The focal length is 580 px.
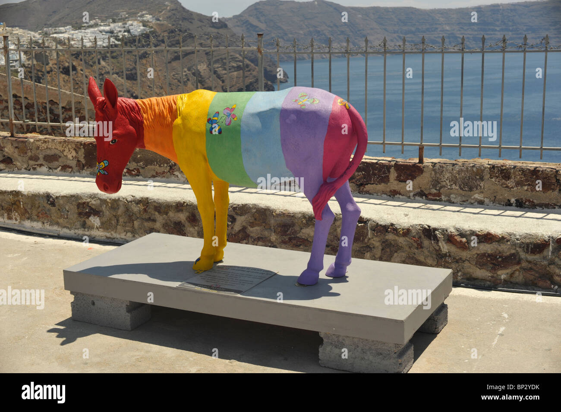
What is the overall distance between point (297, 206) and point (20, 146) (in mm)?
4482

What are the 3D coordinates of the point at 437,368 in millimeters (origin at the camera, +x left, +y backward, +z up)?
(-1058, -3879, -1092)

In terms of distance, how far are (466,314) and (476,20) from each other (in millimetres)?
3476

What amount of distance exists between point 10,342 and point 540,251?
4.42 metres

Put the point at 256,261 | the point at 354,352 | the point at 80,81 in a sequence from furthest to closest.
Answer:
the point at 80,81 → the point at 256,261 → the point at 354,352

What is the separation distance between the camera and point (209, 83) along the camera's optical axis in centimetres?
1769

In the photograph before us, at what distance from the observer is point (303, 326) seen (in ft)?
12.6

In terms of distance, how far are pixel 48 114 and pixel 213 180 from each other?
458 centimetres

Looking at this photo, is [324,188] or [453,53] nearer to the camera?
[324,188]

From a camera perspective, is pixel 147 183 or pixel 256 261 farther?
pixel 147 183

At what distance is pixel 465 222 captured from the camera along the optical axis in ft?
17.7

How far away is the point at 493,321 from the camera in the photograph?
4578mm

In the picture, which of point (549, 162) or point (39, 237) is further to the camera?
point (39, 237)

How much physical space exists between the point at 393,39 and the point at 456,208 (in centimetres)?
1728

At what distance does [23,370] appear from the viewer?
3904 mm

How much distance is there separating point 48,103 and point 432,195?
224 inches

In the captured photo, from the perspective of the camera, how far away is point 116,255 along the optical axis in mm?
5000

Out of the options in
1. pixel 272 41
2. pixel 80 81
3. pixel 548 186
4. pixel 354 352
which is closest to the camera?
pixel 354 352

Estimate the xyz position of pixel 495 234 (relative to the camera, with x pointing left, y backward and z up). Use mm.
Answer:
(-1923, -5152, -258)

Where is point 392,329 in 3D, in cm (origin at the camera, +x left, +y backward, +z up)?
(-69, -356, -76)

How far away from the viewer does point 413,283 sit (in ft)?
13.7

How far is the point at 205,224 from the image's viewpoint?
4473mm

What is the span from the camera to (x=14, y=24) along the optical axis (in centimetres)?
1457
